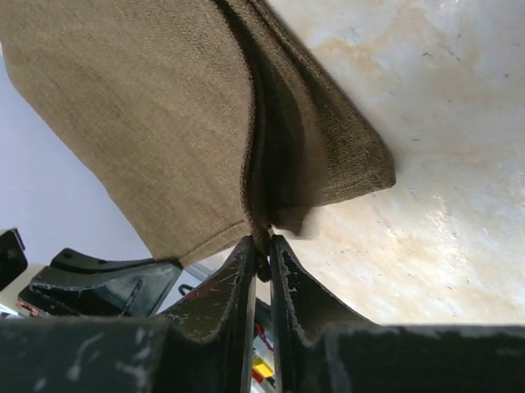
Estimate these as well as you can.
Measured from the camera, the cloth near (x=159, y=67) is 0.194 m away.
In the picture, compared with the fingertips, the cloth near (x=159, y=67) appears higher.
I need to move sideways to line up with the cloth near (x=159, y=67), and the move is 0.052 m left.
